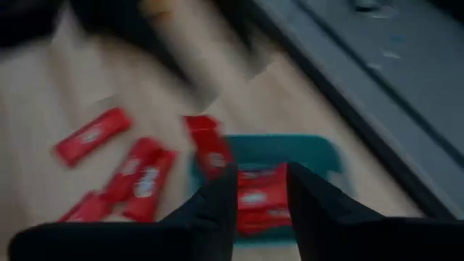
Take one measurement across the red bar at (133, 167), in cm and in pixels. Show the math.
Actual size ≈ 8.1 cm
Opposite edges: (109, 201), (154, 140)
Size in the image = √((154 - 109)² + (201 - 140)²) = 76 px
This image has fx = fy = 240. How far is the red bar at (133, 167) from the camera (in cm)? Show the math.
Depth = focal length · actual size / size in the image = 240 · 8.1 / 76 = 25.6 cm
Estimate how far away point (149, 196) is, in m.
0.255
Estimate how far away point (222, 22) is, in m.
0.152
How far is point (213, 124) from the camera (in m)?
0.213
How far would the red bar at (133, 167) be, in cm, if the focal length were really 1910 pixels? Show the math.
Depth = focal length · actual size / size in the image = 1910 · 8.1 / 76 = 203.6 cm
